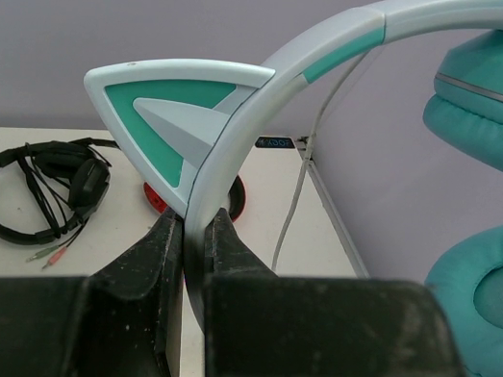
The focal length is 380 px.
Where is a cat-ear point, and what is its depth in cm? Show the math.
Location: (177, 116)
Opposite edges: (106, 66), (218, 137)
Apparent size = √((218 - 106)² + (137 - 66)²) = 133 px
Physical size ≈ 3.7 cm
Distance = focal length × physical size / apparent size = 380 × 3.7 / 133 = 10.6 cm
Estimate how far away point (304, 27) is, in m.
0.660
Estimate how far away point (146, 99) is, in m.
0.108
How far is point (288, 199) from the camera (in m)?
0.795
